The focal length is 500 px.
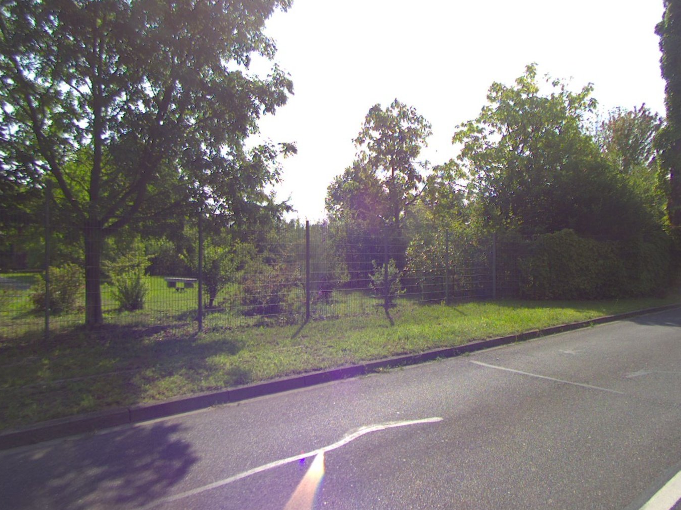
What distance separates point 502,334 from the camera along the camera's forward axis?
8926 millimetres

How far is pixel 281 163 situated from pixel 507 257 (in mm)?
8833

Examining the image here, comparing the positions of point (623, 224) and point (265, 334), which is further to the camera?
point (623, 224)

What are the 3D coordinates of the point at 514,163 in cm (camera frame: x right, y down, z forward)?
(686, -350, 2002)

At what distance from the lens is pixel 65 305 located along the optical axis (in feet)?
40.4

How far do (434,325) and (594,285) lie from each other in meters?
9.63

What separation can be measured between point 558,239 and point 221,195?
38.3ft

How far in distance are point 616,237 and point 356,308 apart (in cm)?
1013

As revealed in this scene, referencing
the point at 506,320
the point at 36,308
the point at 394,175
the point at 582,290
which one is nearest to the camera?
the point at 506,320

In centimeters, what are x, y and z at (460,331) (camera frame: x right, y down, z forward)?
(208, 128, 880)

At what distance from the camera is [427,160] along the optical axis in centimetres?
2994

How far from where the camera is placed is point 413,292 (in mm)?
18153

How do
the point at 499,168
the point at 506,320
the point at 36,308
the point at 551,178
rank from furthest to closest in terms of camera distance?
the point at 499,168, the point at 551,178, the point at 36,308, the point at 506,320

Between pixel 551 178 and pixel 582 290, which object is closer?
pixel 582 290

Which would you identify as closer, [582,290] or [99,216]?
[99,216]

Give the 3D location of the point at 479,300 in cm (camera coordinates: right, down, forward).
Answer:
(411, 131, 1497)

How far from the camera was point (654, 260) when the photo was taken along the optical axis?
56.9 ft

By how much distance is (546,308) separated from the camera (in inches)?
495

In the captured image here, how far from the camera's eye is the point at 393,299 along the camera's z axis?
15.3 metres

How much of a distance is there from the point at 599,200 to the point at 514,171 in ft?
12.0

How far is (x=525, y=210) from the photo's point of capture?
1854 centimetres

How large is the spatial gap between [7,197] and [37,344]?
91.1 inches

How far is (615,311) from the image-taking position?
12474 mm
